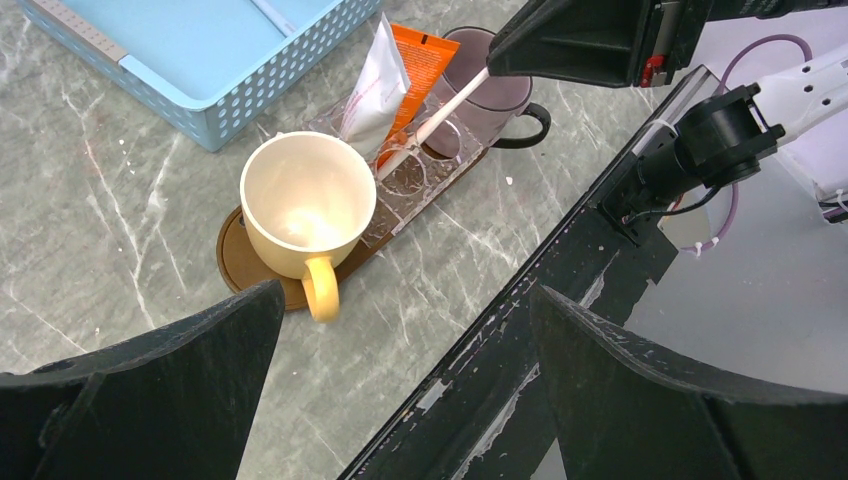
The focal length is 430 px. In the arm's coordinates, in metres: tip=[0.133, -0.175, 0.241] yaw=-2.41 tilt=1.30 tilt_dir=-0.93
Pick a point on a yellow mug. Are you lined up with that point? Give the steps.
Yellow mug: pixel (307, 189)
Where the gripper would land if lowered vertically: (320, 368)
Error right in the picture ≈ -0.033 m
Error up in the picture ≈ 0.119 m
Picture right, in the arm's axes = (cos(yaw), sin(yaw)) = (cos(-2.41), sin(-2.41)) = (-0.744, -0.668)
Picture up, in the arm's axes = (-sin(yaw), cos(yaw)) = (0.668, -0.744)
Move = error right · picture right + error up · picture up = -0.033 · (-0.744, -0.668) + 0.119 · (0.668, -0.744) = (0.104, -0.066) m
Target = tip + move = (0.133, -0.175) + (0.104, -0.066) = (0.237, -0.241) m
Distance to move = √(0.104² + (-0.066)²) = 0.123 m
Lined up (within 0.02 m)? 0.123 ≥ 0.02, so no
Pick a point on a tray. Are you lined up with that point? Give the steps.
Tray: pixel (195, 54)
Where the gripper would land if lowered vertically: (320, 368)
Error right in the picture ≈ -0.149 m
Error up in the picture ≈ 0.276 m
Picture right, in the arm's axes = (cos(yaw), sin(yaw)) = (cos(-2.41), sin(-2.41)) = (-0.744, -0.668)
Picture up, in the arm's axes = (-sin(yaw), cos(yaw)) = (0.668, -0.744)
Move = error right · picture right + error up · picture up = -0.149 · (-0.744, -0.668) + 0.276 · (0.668, -0.744) = (0.295, -0.106) m
Target = tip + move = (0.133, -0.175) + (0.295, -0.106) = (0.428, -0.281) m
Distance to move = √(0.295² + (-0.106)²) = 0.313 m
Lined up (within 0.02 m)? 0.313 ≥ 0.02, so no
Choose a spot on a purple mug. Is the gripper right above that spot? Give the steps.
Purple mug: pixel (496, 92)
Where the gripper would land if lowered vertically: (320, 368)
Error right in the picture ≈ 0.122 m
Error up in the picture ≈ 0.242 m
Picture right, in the arm's axes = (cos(yaw), sin(yaw)) = (cos(-2.41), sin(-2.41)) = (-0.744, -0.668)
Picture up, in the arm's axes = (-sin(yaw), cos(yaw)) = (0.668, -0.744)
Move = error right · picture right + error up · picture up = 0.122 · (-0.744, -0.668) + 0.242 · (0.668, -0.744) = (0.071, -0.262) m
Target = tip + move = (0.133, -0.175) + (0.071, -0.262) = (0.204, -0.437) m
Distance to move = √(0.071² + (-0.262)²) = 0.271 m
Lined up (within 0.02 m)? 0.271 ≥ 0.02, so no
